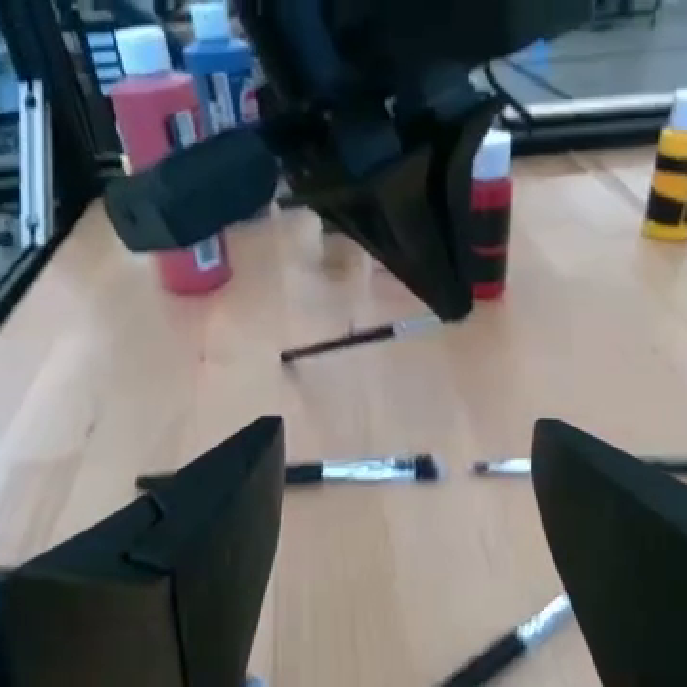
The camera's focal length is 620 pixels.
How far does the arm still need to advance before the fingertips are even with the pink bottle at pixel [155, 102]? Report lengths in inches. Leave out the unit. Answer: 11.3
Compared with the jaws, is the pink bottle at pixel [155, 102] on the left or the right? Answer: left
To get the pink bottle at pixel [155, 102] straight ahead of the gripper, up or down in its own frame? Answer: up
